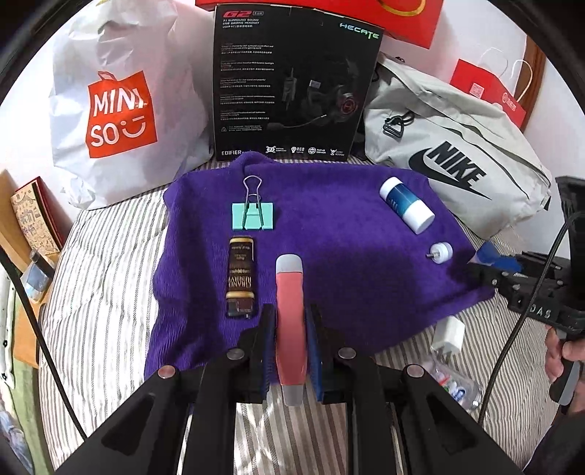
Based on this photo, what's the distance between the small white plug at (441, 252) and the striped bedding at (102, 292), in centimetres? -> 37.1 centimetres.
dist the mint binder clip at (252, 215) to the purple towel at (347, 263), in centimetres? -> 10.5 centimetres.
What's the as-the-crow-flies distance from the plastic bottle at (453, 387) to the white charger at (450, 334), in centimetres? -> 5.2 centimetres.
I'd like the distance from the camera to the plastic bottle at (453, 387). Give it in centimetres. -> 12.1 centimetres.
